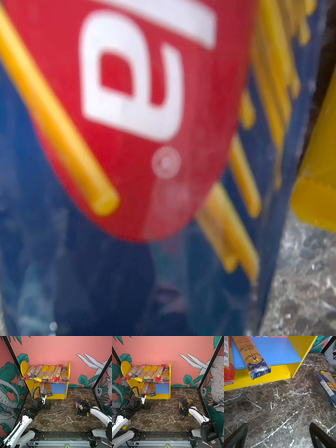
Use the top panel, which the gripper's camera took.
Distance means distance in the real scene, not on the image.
The vector from point <315, 170> to point <314, 308> has a length of 8 cm.
The camera sees point <329, 4> at a depth of 12 cm.
From the viewpoint of this photo, point <274, 291> is 15 cm away.
